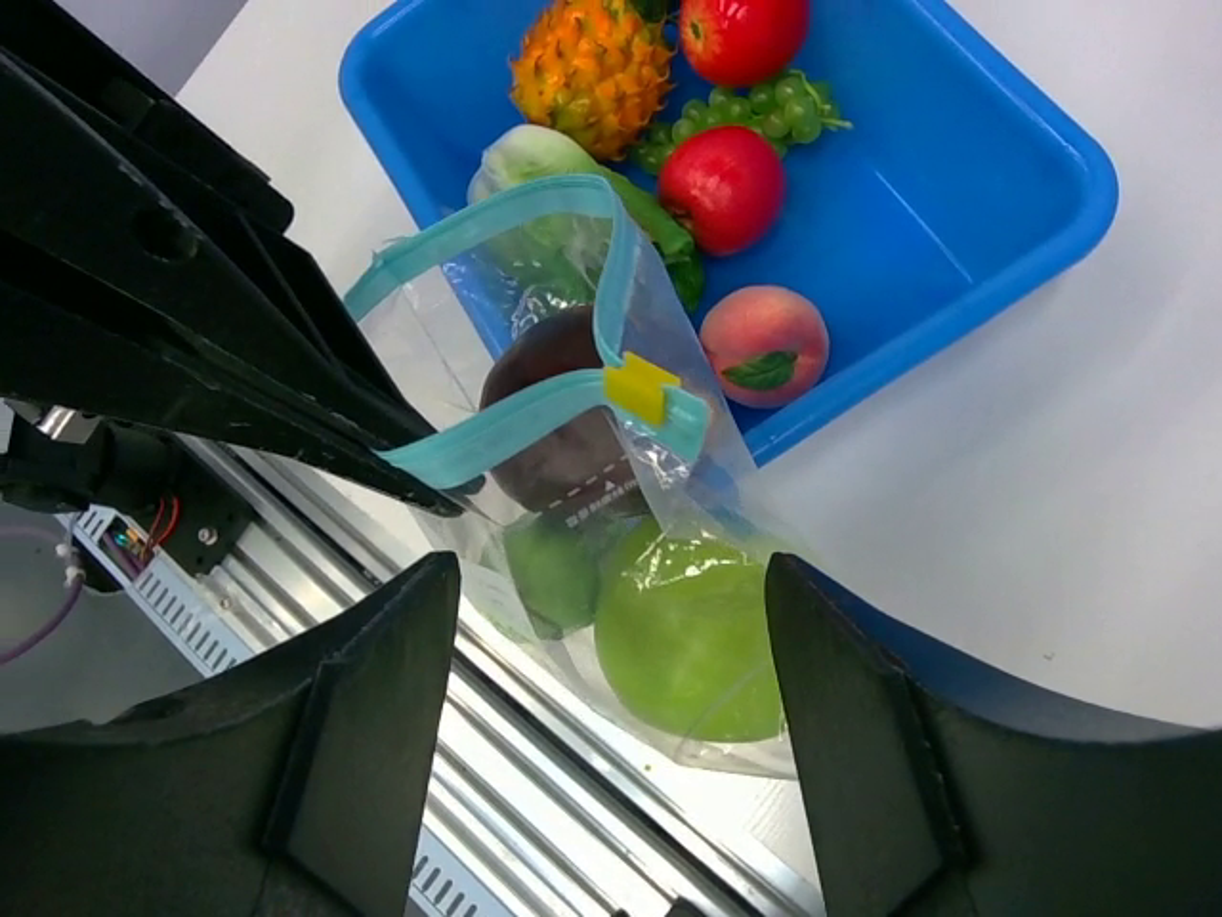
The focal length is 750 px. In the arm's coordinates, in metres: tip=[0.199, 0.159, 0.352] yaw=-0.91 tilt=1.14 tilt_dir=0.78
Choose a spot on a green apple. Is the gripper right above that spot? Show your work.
Green apple: at (692, 633)
Spot straight below the gripper: (650, 583)
Offset right in the picture ≈ 0.008 m
Offset up in the picture ≈ -0.011 m
Picture right, in the arm's axes = (cos(yaw), sin(yaw)) = (cos(-0.91), sin(-0.91)) = (0.614, -0.790)
Picture up, in the arm's axes = (-sin(yaw), cos(yaw)) = (0.790, 0.614)
Move = offset right * picture right + offset up * picture up = 0.008 * (0.614, -0.790) + (-0.011) * (0.790, 0.614) = (-0.004, -0.013) m
Target = tip + move = (0.199, 0.159) + (-0.004, -0.013) = (0.195, 0.146) m
Length of the move = sqrt((-0.004)^2 + (-0.013)^2) = 0.014 m
Lined up (within 0.02 m)? 0.014 < 0.02, so yes
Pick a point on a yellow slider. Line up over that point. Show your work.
Yellow slider: at (644, 388)
Spot straight below the gripper: (650, 583)
Offset right in the picture ≈ 0.009 m
Offset up in the picture ≈ 0.035 m
Picture right, in the arm's axes = (cos(yaw), sin(yaw)) = (cos(-0.91), sin(-0.91)) = (0.614, -0.790)
Picture up, in the arm's axes = (-sin(yaw), cos(yaw)) = (0.790, 0.614)
Move = offset right * picture right + offset up * picture up = 0.009 * (0.614, -0.790) + 0.035 * (0.790, 0.614) = (0.033, 0.014) m
Target = tip + move = (0.199, 0.159) + (0.033, 0.014) = (0.232, 0.173) m
Length of the move = sqrt(0.033^2 + 0.014^2) = 0.036 m
Already lined up (within 0.02 m)? 0.036 >= 0.02, so no
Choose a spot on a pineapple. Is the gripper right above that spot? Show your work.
Pineapple: at (594, 73)
Spot straight below the gripper: (650, 583)
Offset right in the picture ≈ -0.074 m
Offset up in the picture ≈ 0.349 m
Picture right, in the arm's axes = (cos(yaw), sin(yaw)) = (cos(-0.91), sin(-0.91)) = (0.614, -0.790)
Picture up, in the arm's axes = (-sin(yaw), cos(yaw)) = (0.790, 0.614)
Move = offset right * picture right + offset up * picture up = -0.074 * (0.614, -0.790) + 0.349 * (0.790, 0.614) = (0.230, 0.273) m
Target = tip + move = (0.199, 0.159) + (0.230, 0.273) = (0.429, 0.432) m
Length of the move = sqrt(0.230^2 + 0.273^2) = 0.357 m
Lined up (within 0.02 m)? 0.357 >= 0.02, so no
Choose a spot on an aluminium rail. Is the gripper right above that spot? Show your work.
Aluminium rail: at (556, 767)
Spot straight below the gripper: (650, 583)
Offset right in the picture ≈ -0.131 m
Offset up in the picture ≈ -0.082 m
Picture right, in the arm's axes = (cos(yaw), sin(yaw)) = (cos(-0.91), sin(-0.91)) = (0.614, -0.790)
Picture up, in the arm's axes = (-sin(yaw), cos(yaw)) = (0.790, 0.614)
Move = offset right * picture right + offset up * picture up = -0.131 * (0.614, -0.790) + (-0.082) * (0.790, 0.614) = (-0.145, 0.053) m
Target = tip + move = (0.199, 0.159) + (-0.145, 0.053) = (0.054, 0.212) m
Length of the move = sqrt((-0.145)^2 + 0.053^2) = 0.154 m
Lined up (within 0.02 m)? 0.154 >= 0.02, so no
